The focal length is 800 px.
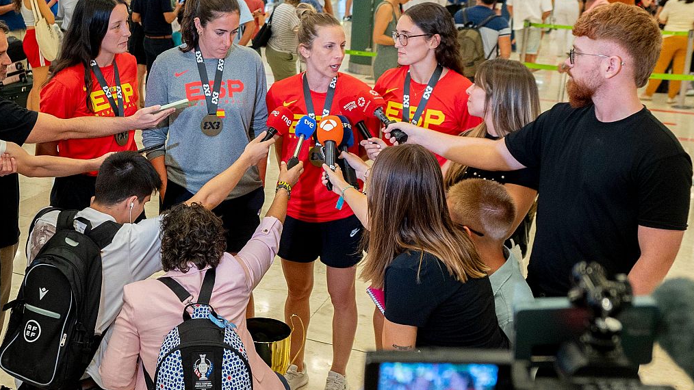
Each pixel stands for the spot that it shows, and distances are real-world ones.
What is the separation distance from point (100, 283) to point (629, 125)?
68.8 inches

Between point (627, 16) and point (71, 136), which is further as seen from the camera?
point (71, 136)

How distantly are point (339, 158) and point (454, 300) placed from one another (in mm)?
1317

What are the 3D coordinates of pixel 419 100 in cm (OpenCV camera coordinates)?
(34, -45, 386)

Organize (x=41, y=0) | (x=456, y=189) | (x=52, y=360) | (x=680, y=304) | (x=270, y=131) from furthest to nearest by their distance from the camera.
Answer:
1. (x=41, y=0)
2. (x=270, y=131)
3. (x=456, y=189)
4. (x=52, y=360)
5. (x=680, y=304)

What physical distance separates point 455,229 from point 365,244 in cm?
73

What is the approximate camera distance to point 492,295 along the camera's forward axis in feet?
8.15

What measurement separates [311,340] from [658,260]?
7.15ft

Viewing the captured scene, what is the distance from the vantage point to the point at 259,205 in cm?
396

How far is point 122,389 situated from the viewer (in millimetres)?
2548

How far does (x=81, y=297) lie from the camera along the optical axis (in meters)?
2.47

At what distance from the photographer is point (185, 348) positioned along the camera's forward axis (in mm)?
2280

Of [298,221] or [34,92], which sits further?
[34,92]

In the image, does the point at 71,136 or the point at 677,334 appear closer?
the point at 677,334

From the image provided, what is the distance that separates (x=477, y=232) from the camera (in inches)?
110

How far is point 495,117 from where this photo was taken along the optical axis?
137 inches

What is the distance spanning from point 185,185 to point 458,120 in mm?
1331

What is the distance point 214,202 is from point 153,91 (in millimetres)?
813

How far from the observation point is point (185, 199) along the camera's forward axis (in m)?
3.77

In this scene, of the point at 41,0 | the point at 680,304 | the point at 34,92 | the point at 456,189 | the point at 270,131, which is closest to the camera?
the point at 680,304

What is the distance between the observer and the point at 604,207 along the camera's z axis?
2.59m

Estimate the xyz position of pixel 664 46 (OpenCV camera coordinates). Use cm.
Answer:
(379, -178, 1003)

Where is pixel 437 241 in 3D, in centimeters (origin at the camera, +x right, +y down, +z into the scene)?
(27, 14, 242)
